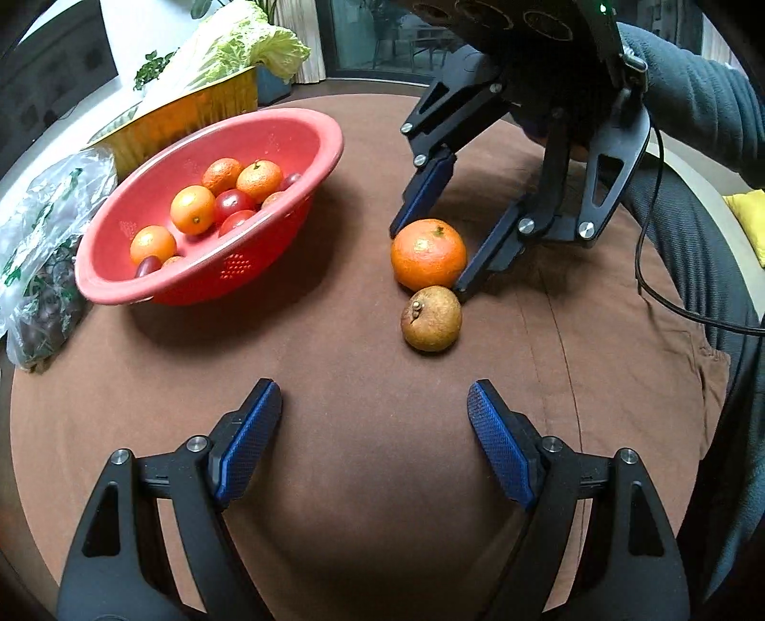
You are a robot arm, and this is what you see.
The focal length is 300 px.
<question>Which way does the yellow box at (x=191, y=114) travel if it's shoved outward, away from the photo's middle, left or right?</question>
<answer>left</answer>
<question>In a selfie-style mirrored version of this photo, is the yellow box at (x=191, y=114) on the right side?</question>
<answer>yes</answer>
